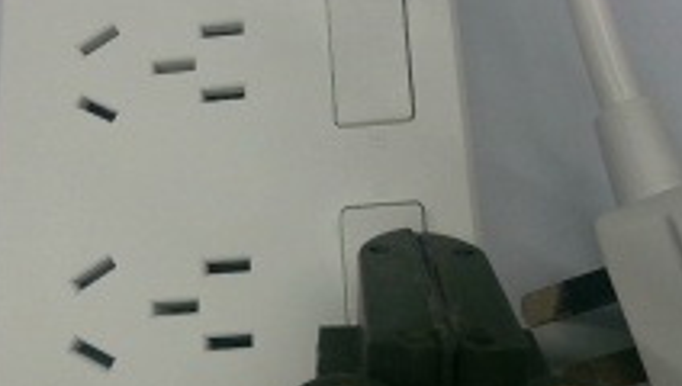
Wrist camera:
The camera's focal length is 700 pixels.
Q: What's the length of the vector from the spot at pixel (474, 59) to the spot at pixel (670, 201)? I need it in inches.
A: approx 2.3 in
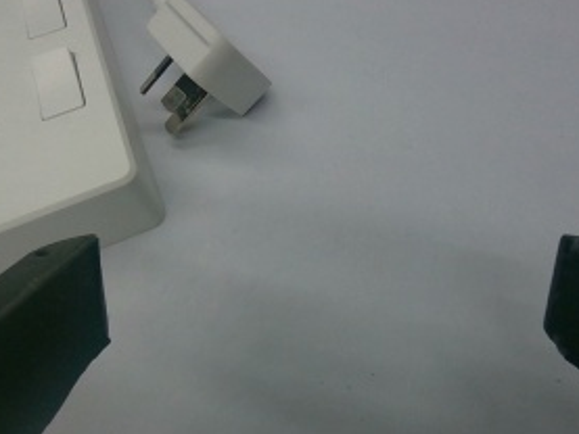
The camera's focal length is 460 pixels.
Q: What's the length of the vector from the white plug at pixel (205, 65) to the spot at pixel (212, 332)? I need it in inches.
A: approx 3.1 in
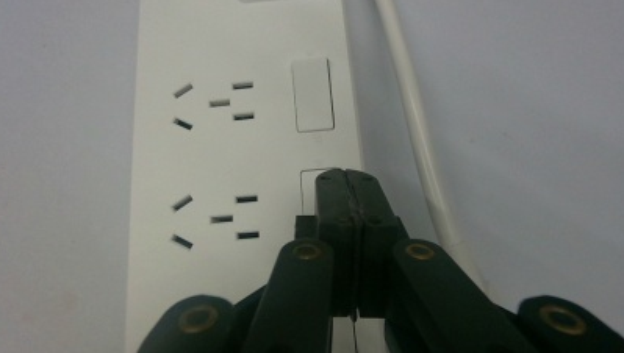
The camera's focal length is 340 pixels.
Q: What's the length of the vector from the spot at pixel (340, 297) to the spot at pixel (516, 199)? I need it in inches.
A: approx 3.9 in
